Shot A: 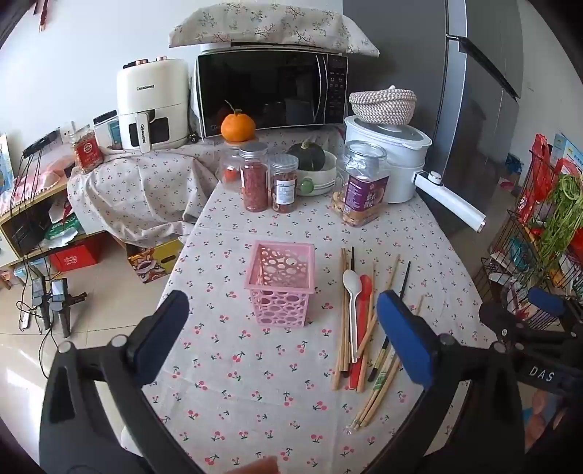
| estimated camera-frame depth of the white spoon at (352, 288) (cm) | 32.3 |
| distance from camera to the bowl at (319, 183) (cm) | 50.3 |
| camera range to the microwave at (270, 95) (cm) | 54.5 |
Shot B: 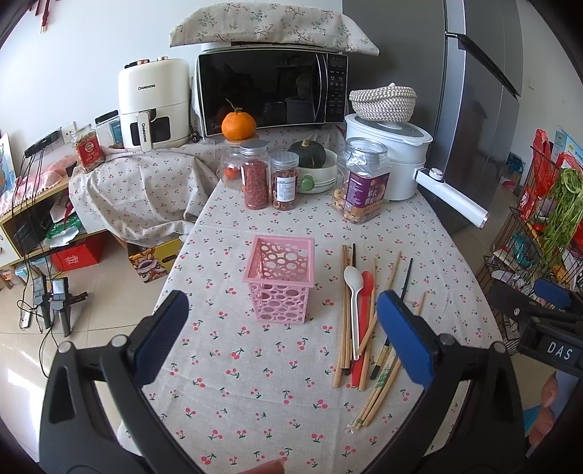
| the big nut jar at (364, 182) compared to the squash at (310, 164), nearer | big nut jar |
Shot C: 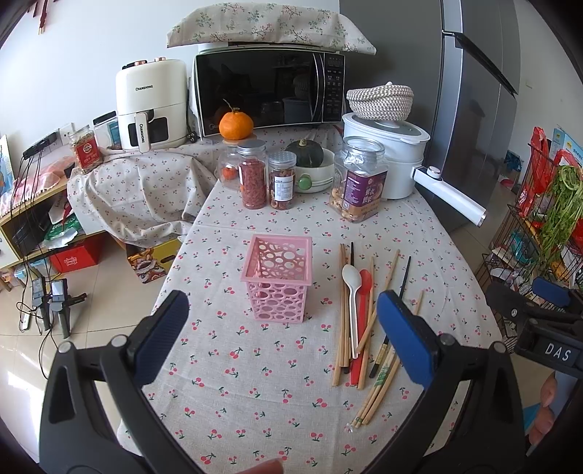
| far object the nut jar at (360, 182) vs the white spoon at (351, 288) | nut jar |
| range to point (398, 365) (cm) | 22.6 |
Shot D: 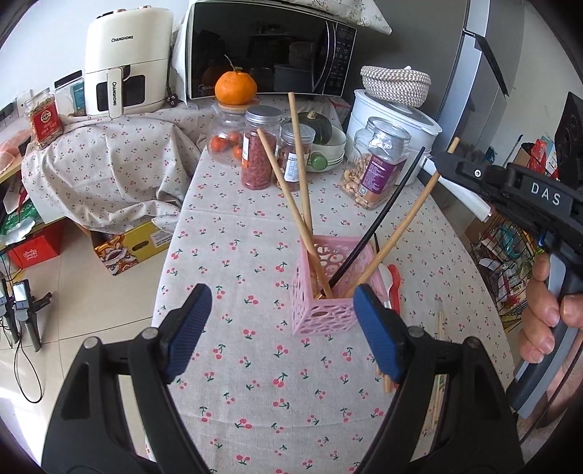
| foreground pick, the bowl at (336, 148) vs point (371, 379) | point (371, 379) |
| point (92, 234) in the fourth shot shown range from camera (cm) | 47.3 |
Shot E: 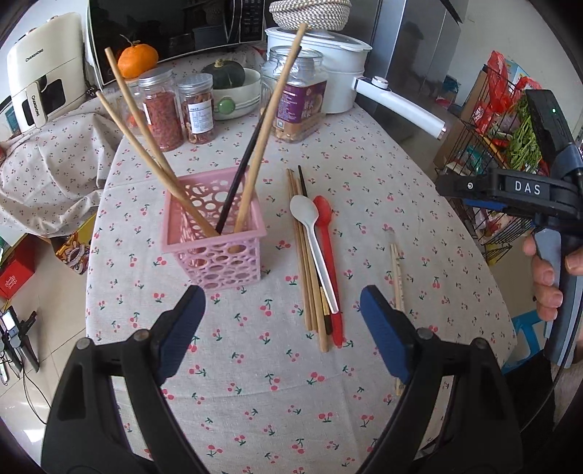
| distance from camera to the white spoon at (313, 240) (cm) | 26.0 |
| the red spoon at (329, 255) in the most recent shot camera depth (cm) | 25.1 |
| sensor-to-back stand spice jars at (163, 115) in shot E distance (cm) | 28.7 |
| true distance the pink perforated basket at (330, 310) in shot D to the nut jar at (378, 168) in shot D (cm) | 27.2 |
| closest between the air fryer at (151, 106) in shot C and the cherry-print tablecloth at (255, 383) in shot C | cherry-print tablecloth |
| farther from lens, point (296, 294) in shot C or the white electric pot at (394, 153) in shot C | white electric pot at (394, 153) in shot C |
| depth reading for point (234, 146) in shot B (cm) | 50.2 |
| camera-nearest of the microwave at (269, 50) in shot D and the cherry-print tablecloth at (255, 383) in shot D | cherry-print tablecloth |
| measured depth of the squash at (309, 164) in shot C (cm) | 50.9 |
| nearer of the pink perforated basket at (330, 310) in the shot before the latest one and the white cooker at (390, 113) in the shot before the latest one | pink perforated basket |
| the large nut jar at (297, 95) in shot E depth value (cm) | 29.5 |
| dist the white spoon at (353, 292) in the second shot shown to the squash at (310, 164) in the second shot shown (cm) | 31.5 |
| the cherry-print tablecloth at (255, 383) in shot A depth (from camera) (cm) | 23.0 |
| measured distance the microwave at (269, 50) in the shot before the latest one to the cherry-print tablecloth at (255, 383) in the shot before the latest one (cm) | 61.8 |
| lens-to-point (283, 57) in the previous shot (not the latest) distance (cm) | 43.1 |
